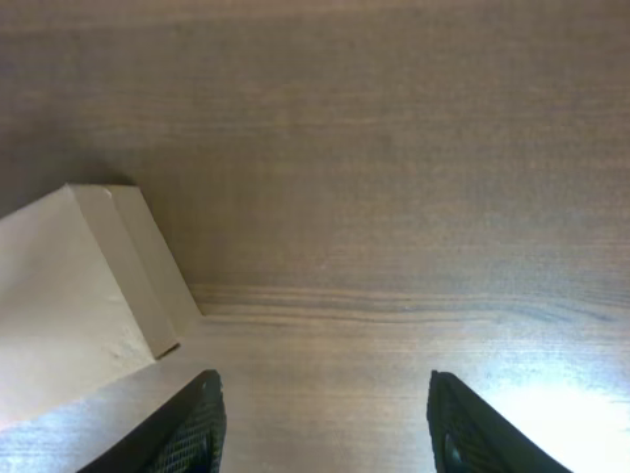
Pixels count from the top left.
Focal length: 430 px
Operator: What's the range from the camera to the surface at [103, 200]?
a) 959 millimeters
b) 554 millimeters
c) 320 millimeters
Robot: c)
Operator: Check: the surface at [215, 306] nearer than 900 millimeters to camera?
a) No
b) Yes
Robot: b)
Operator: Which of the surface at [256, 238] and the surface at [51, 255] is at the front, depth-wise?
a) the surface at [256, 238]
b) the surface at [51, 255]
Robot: b)
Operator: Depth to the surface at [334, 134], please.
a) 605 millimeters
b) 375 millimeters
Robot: b)
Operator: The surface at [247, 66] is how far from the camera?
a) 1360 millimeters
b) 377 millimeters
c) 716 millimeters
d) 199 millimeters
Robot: b)
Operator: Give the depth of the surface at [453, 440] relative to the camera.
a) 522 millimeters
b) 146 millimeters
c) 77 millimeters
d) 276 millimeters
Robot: c)
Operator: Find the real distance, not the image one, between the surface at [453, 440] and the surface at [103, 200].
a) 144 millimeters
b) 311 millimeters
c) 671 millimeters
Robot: b)
